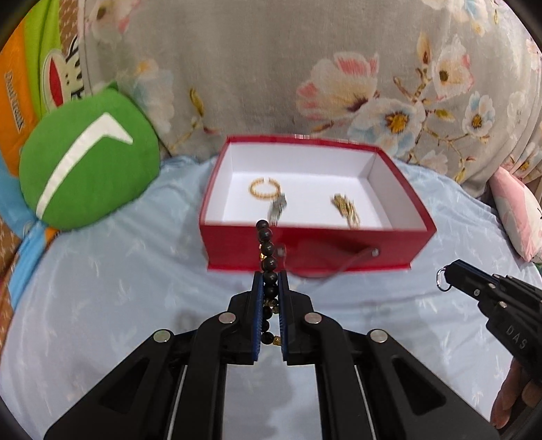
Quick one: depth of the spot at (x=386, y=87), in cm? 36.0
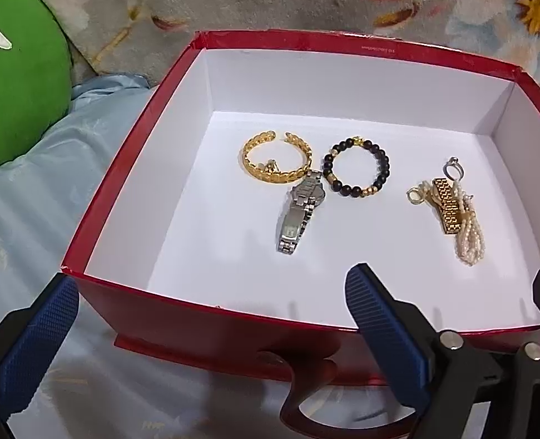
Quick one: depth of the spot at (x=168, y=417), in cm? 15.8
